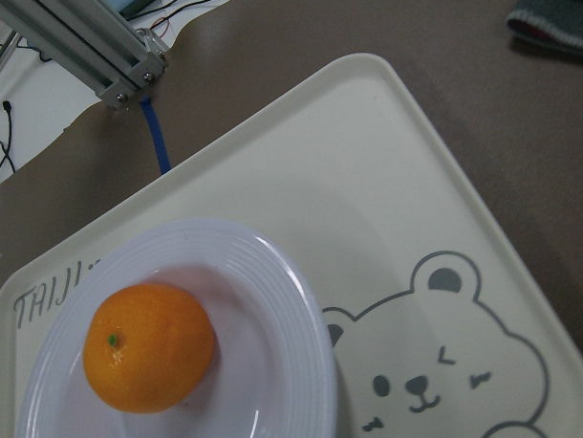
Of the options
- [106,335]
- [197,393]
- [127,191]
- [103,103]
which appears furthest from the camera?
[103,103]

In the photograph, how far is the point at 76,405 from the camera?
28.1 centimetres

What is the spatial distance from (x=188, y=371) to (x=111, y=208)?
19.6cm

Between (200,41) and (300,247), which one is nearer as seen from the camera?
(300,247)

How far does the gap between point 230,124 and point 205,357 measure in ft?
0.607

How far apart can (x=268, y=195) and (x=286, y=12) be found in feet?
0.520

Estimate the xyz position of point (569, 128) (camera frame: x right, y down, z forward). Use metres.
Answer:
(0.147, -0.048, 0.234)

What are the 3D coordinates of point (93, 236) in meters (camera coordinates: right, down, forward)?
(-0.164, 0.015, 0.363)

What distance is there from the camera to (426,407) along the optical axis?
0.720ft

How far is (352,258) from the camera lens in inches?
10.33

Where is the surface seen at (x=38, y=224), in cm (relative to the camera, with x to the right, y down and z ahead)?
(-23.1, 0.5, 40.1)

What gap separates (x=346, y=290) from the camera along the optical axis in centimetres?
25.8

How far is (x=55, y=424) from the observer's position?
0.278 metres

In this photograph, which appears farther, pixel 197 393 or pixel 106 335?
pixel 197 393

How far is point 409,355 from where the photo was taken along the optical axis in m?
0.230

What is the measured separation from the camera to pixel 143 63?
1.255 feet

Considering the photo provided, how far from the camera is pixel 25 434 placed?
27.8cm

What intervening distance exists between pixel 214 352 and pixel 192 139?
0.180 meters

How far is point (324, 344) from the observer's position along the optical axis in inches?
8.15

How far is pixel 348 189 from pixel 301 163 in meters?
0.042

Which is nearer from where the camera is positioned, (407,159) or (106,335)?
(106,335)

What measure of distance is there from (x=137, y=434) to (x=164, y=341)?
0.278 ft

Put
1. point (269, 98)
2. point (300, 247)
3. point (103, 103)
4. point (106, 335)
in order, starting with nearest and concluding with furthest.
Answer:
point (106, 335), point (300, 247), point (269, 98), point (103, 103)
